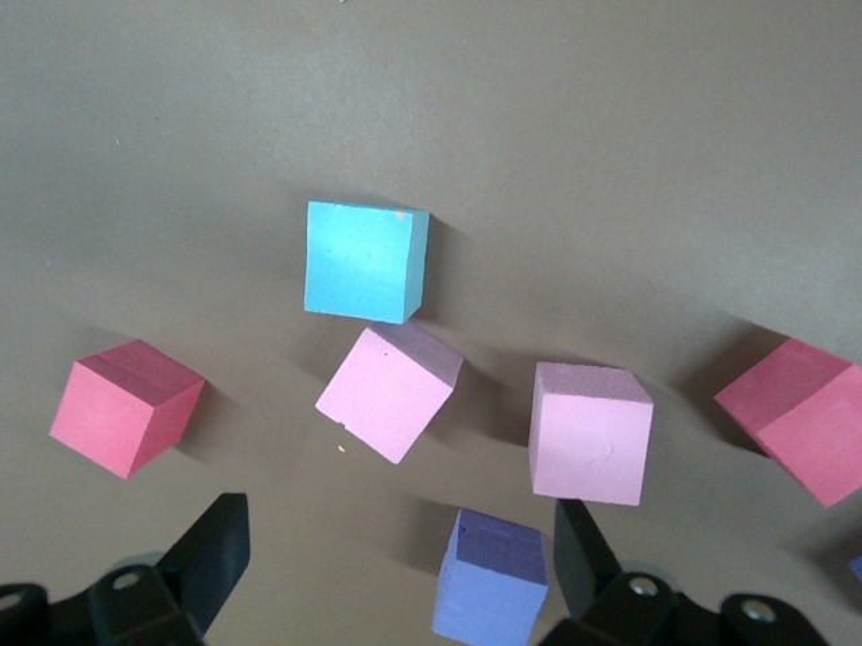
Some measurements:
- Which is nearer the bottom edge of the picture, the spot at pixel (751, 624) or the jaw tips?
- The spot at pixel (751, 624)
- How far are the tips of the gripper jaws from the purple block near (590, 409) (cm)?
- 15.7 cm
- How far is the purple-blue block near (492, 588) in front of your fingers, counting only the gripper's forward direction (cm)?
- 14.8 cm
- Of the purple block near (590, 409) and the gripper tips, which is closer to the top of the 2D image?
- The purple block near (590, 409)
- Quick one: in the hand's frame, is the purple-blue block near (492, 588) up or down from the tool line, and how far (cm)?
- Down 11.2 cm
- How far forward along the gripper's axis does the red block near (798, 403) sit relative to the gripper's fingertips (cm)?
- 11.0 cm
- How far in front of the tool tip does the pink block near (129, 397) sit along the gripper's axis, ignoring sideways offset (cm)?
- 16.1 cm
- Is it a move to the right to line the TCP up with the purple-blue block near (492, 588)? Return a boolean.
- True
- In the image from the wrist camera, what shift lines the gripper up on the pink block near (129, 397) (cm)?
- Left 18.1 cm; up 0.5 cm
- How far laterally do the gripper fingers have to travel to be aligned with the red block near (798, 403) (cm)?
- Right 20.1 cm
